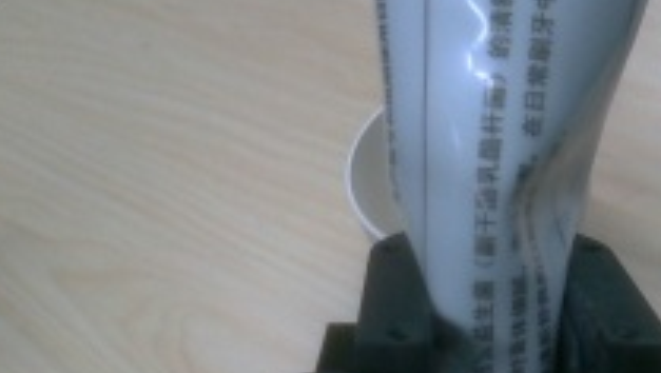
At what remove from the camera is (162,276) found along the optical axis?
1.132 ft

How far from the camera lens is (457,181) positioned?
0.235 ft

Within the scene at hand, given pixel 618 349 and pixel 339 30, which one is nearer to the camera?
pixel 618 349

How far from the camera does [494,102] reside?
6.7 cm

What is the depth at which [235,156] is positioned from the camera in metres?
0.39

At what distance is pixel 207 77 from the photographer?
0.44 metres

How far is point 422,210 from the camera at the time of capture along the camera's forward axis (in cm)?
7.6

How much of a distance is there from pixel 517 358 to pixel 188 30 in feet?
1.41

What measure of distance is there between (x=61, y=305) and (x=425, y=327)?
313 mm

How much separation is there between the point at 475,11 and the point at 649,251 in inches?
9.70

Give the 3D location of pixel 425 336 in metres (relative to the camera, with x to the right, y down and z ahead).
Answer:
(0.010, 0.016, 0.074)

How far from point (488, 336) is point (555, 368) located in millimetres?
13

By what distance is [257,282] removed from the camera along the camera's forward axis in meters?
0.33

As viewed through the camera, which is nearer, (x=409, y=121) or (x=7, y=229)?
(x=409, y=121)

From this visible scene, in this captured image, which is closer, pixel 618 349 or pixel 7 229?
pixel 618 349

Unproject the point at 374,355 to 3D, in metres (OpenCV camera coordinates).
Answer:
(0.005, 0.018, 0.073)

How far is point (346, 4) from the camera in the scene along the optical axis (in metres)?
0.45
